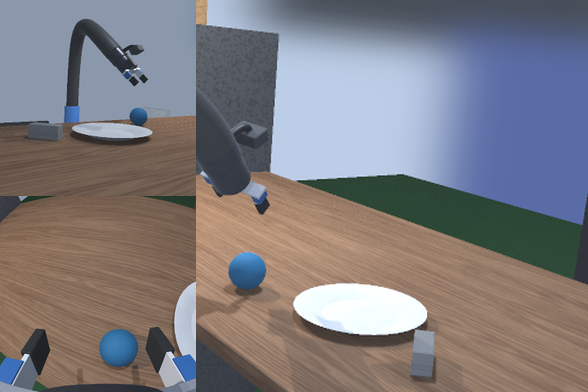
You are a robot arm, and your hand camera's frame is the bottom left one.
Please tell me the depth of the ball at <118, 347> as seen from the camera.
18.4 cm

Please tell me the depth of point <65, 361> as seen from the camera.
24.7 cm

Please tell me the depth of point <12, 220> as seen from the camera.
62.4 cm

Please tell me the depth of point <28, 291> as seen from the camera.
34.2 cm

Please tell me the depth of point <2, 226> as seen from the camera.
62.1 cm

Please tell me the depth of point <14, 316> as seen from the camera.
31.4 cm

